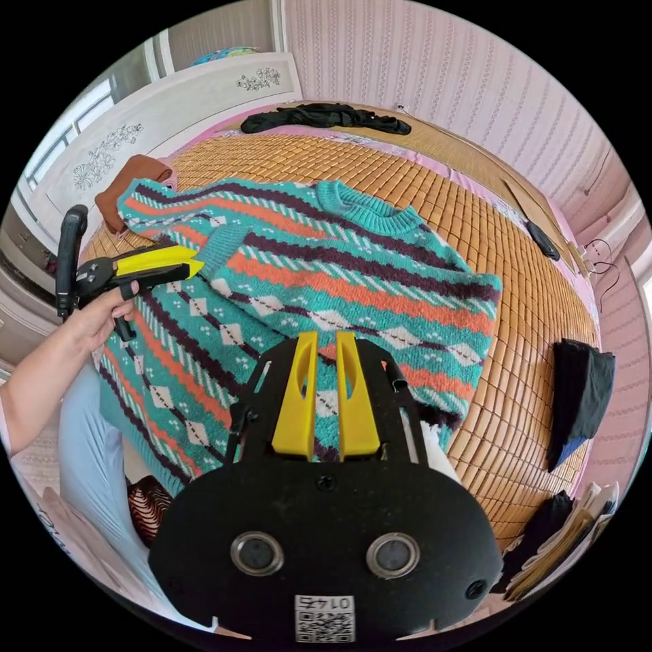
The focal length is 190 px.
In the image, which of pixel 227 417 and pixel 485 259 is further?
pixel 485 259

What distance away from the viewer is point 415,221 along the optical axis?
0.978 ft

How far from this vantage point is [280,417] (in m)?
0.068

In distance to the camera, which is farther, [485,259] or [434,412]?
[485,259]

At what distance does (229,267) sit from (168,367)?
0.607ft

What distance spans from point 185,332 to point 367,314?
0.898ft

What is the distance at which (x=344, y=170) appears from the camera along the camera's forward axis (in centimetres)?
40.2

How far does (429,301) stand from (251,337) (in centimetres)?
25.1

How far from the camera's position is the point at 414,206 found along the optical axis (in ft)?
1.166

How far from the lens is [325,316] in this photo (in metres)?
0.246

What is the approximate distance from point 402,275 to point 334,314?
0.121m

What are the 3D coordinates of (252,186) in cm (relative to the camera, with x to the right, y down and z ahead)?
(-17.6, -34.4, 35.1)

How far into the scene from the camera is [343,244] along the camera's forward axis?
0.286 metres

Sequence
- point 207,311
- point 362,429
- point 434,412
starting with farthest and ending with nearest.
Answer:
point 207,311 > point 434,412 > point 362,429

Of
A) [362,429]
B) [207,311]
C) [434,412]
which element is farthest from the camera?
[207,311]

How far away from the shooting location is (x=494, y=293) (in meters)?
0.211

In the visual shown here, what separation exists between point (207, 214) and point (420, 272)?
43.3 centimetres

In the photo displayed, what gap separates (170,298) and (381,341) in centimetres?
34.9

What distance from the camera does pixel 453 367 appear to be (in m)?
0.199

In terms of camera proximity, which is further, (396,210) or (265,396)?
(396,210)

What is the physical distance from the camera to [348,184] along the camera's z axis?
37.5cm

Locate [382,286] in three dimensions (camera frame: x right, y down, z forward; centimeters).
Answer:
(7.8, -6.6, 26.0)

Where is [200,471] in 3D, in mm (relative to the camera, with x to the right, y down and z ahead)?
(-178, 192, 190)
